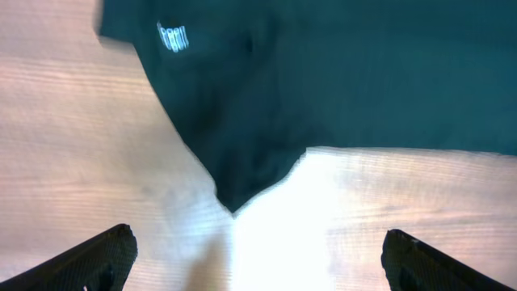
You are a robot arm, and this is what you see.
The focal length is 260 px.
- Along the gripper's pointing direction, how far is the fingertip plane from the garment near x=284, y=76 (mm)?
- About 283mm, forward only.
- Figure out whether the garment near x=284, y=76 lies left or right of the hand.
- The garment near x=284, y=76? right.
